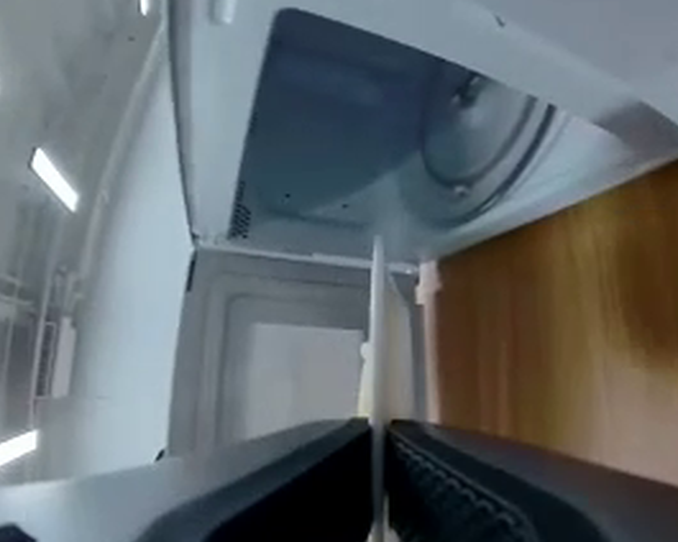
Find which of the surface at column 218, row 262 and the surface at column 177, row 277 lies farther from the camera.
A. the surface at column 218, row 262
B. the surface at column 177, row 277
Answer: B
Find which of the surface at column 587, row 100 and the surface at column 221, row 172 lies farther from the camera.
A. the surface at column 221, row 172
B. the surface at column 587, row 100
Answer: A
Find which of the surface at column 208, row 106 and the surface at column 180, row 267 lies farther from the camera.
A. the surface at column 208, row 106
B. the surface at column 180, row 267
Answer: B
